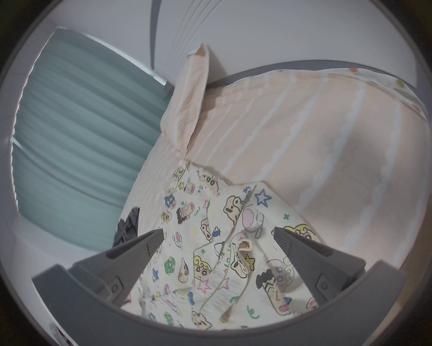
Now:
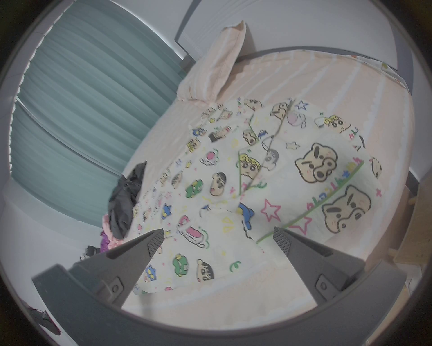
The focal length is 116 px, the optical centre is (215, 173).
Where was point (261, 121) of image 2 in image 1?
[216, 215]
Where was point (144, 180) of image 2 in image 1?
[139, 230]
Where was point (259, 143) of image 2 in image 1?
[212, 245]
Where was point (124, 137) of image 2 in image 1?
[121, 170]
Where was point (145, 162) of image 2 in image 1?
[138, 208]
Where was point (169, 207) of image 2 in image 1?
[156, 272]
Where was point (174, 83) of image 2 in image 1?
[161, 110]
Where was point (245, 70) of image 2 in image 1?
[216, 105]
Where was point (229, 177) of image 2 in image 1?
[190, 270]
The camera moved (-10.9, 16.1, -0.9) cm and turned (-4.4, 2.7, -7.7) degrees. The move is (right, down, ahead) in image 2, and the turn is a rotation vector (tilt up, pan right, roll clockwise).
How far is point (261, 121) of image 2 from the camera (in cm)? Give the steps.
Same point in image 1: (216, 215)
Lens distortion: too large to triangulate
Estimated depth ≈ 21.4 cm
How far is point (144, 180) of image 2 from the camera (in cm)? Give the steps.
Same point in image 1: (139, 230)
Lens distortion: too large to triangulate
Estimated depth ≈ 50.0 cm
